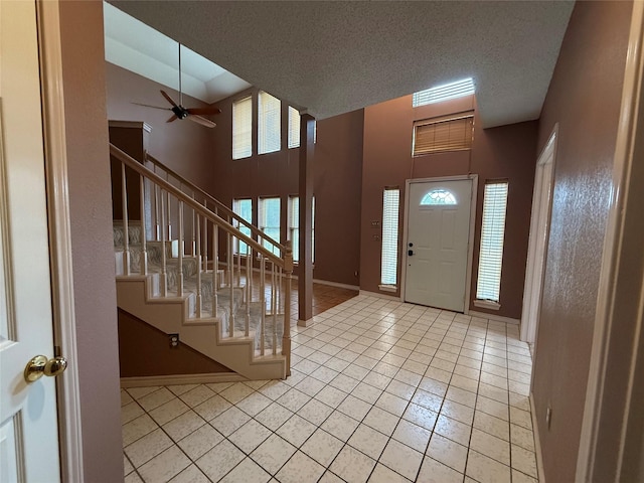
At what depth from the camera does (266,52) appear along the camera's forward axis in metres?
2.09

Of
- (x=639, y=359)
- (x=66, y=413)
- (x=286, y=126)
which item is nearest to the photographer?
(x=639, y=359)

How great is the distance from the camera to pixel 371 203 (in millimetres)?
4766

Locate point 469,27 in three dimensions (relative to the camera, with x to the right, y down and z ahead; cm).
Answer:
(101, -147, 175)

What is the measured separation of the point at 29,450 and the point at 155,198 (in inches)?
69.6

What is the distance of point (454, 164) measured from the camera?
3.87m

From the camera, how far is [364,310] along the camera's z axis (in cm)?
412

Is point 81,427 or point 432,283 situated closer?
point 81,427

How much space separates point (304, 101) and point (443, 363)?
3245mm

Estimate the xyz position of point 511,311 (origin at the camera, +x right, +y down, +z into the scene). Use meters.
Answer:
(2.66, 0.98, 3.57)

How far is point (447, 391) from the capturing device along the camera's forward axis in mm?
2158

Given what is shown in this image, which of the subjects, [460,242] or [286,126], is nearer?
[460,242]

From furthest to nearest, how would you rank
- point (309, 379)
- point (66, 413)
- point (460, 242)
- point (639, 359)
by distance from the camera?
point (460, 242) > point (309, 379) > point (66, 413) > point (639, 359)

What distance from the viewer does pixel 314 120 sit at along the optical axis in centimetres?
339

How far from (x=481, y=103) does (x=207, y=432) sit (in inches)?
157

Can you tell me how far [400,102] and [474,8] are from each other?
2.87m

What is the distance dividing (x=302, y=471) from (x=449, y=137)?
4.35m

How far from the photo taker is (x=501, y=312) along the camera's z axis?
3645mm

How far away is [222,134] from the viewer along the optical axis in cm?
745

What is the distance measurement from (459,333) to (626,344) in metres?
2.95

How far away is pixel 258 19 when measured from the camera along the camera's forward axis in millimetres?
1732

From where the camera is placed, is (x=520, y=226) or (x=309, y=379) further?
(x=520, y=226)

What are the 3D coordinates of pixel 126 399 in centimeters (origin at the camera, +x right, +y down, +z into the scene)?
(-152, 123, 197)
